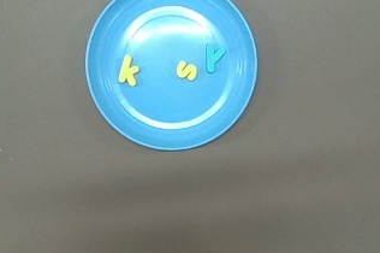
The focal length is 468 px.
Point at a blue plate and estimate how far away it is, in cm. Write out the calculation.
Location: (171, 113)
Opposite edges: (86, 64), (258, 64)
Span in pixels = 258 − 86 = 172 px
Physical span ≈ 19.8 cm
Distance from the camera = focal length × physical span ÷ span in pixels = 468 × 19.8 ÷ 172 = 53.9 cm
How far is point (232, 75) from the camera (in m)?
0.554
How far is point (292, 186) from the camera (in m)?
0.579
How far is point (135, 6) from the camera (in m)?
0.542
